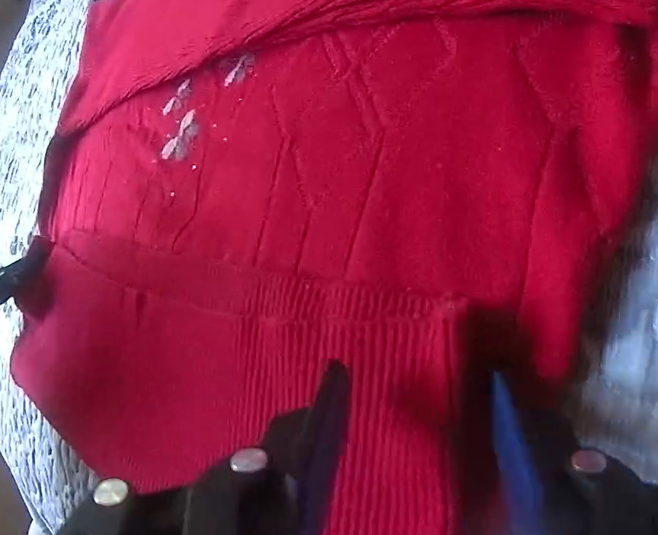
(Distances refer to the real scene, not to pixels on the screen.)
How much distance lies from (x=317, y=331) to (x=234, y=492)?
0.278ft

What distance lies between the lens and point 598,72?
0.352 ft

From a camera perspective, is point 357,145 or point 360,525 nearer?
point 360,525

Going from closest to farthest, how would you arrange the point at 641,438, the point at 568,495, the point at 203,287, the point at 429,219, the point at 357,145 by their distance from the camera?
1. the point at 568,495
2. the point at 641,438
3. the point at 429,219
4. the point at 357,145
5. the point at 203,287

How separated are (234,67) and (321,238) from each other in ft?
0.406

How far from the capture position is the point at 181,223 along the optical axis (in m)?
0.228

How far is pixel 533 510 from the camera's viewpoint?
67mm

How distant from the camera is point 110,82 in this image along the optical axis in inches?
12.56

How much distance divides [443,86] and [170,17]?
23.2 cm

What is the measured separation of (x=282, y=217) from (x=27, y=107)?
21.53 inches

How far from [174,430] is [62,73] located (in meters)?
0.448

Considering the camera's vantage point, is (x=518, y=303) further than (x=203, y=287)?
No

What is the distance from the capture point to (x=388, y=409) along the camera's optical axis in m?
0.128

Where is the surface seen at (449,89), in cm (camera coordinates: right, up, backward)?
(3.8, 5.8, -14.1)

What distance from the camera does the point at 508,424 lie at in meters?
0.091

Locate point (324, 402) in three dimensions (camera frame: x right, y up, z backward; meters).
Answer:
(-0.002, -0.030, -0.104)

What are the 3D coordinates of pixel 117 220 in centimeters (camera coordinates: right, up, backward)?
(-13.4, 2.8, -27.2)

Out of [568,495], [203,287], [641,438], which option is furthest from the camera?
[203,287]

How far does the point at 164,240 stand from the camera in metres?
0.235

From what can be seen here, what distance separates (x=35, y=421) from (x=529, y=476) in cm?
42.6

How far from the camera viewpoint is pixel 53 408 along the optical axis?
0.877 ft

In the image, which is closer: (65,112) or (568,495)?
(568,495)

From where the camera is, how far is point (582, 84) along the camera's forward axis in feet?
0.364
